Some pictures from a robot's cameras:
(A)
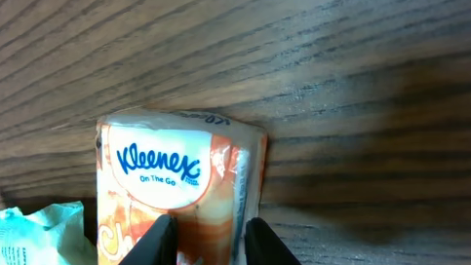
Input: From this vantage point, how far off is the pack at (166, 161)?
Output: Approximately 9.4 cm
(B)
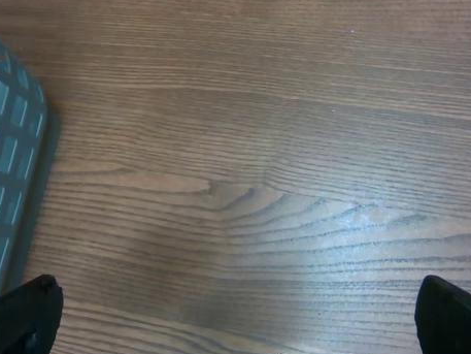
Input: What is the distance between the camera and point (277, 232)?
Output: Approximately 29.0 cm
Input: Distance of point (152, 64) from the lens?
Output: Approximately 33.8 cm
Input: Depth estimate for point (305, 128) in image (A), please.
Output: Approximately 10.1 cm
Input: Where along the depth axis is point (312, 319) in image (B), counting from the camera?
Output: Approximately 27.2 cm
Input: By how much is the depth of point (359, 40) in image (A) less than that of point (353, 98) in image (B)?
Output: 22.4 cm
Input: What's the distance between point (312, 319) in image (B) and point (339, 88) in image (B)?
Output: Approximately 20.8 cm
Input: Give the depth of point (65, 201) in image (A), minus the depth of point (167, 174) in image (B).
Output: -16.0 cm
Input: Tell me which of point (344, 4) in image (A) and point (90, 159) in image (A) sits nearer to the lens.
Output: Point (344, 4) in image (A)
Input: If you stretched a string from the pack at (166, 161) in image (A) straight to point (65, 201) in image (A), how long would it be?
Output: Approximately 8.6 cm
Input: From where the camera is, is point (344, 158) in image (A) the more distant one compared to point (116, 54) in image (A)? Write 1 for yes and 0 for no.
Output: 0
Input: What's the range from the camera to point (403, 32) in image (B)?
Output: Approximately 32.5 cm
